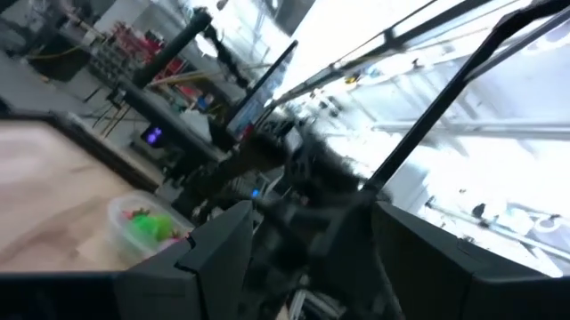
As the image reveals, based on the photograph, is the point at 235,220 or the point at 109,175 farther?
the point at 109,175

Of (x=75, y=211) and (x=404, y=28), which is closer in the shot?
(x=75, y=211)

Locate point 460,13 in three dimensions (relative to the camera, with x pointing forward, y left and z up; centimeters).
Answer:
(170.6, -103.6, 89.2)

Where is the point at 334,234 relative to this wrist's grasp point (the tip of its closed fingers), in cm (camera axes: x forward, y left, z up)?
(9.0, -2.2, -3.1)

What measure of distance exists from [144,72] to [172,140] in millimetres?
289

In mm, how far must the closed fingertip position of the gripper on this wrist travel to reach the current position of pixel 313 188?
161

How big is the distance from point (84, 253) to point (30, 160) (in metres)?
0.230

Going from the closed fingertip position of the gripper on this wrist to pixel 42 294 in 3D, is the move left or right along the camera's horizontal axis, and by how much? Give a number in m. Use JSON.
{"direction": "left", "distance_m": 0.040}

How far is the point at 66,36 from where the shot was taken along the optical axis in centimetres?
343.7

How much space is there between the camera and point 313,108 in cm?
544.1

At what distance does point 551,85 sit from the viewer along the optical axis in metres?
2.479

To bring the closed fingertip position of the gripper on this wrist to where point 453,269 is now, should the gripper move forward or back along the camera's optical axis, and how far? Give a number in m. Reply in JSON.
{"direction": "back", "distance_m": 0.047}

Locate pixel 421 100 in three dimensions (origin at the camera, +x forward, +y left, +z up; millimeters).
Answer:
(3967, -1852, 855)

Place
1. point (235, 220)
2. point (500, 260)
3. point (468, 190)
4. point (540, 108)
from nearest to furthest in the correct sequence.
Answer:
point (500, 260)
point (235, 220)
point (540, 108)
point (468, 190)

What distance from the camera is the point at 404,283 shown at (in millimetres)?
83

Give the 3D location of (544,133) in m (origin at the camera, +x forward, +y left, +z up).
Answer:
(2.788, -2.510, 0.283)

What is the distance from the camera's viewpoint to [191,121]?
1.256 m

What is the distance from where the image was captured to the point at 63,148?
2.016 ft

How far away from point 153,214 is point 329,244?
1.436ft

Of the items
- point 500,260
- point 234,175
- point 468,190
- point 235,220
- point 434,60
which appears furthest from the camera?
point 468,190

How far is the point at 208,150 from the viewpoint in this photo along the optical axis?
1087 mm

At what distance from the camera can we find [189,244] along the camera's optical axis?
0.230 feet

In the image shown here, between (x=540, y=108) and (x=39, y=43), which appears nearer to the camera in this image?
(x=540, y=108)

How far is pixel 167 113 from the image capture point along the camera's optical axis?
110.2cm

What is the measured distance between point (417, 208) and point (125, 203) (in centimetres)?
421.2

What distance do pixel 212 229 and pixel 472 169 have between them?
15.692ft

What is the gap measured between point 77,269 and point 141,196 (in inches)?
8.29
